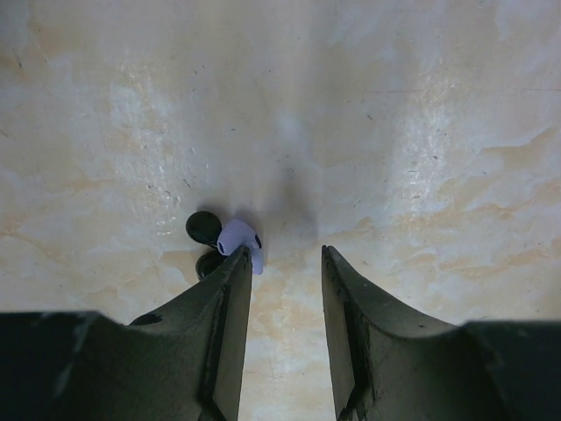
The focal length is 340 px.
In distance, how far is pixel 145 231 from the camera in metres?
0.160

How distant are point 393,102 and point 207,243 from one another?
99mm

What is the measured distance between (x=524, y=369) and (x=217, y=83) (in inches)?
4.95

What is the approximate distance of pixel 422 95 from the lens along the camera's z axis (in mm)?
130

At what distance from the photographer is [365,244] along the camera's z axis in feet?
0.530

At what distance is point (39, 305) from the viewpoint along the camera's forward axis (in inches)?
7.24

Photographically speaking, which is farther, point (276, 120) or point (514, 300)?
point (514, 300)

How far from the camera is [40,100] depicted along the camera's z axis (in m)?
0.133

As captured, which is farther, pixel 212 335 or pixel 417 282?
pixel 417 282

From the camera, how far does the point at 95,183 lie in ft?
0.490

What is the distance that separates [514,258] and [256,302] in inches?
5.09

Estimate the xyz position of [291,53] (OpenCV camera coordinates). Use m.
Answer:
(0.002, -0.057, 0.124)

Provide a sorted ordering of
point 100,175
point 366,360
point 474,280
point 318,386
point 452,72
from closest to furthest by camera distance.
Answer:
point 366,360, point 452,72, point 100,175, point 474,280, point 318,386

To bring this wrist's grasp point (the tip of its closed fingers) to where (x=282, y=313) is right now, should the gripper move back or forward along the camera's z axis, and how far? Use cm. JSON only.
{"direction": "forward", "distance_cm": 3.3}

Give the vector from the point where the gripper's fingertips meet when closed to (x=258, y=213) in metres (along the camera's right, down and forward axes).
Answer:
(-0.013, -0.018, 0.006)

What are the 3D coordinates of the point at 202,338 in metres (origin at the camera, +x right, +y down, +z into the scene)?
(-0.016, 0.024, 0.066)

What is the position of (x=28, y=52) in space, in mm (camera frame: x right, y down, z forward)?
(-95, -59, 125)

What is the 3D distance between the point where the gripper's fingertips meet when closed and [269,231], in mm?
16

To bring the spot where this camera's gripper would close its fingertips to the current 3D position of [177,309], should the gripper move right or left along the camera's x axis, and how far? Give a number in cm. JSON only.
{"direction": "left", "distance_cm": 2.7}

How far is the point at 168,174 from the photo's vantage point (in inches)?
5.78

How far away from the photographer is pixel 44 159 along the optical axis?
0.144 m

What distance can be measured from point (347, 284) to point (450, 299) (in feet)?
0.347

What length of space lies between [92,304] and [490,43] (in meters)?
0.217

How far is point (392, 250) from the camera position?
0.534ft

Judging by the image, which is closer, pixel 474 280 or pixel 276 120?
pixel 276 120

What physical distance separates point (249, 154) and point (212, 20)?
5.0cm

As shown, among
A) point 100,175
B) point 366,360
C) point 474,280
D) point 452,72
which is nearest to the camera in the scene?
point 366,360
